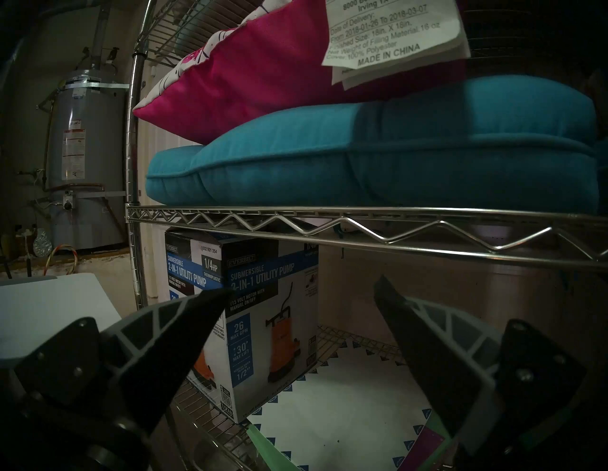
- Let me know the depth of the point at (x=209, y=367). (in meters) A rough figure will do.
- Approximately 0.38 m
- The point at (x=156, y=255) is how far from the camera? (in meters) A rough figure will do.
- Approximately 1.64 m
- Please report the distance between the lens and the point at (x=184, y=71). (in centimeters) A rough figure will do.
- Approximately 25 cm
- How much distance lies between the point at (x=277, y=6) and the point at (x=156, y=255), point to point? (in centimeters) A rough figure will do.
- Approximately 185 cm
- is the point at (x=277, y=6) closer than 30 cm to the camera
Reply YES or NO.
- YES
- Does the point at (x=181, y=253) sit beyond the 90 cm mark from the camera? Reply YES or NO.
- NO
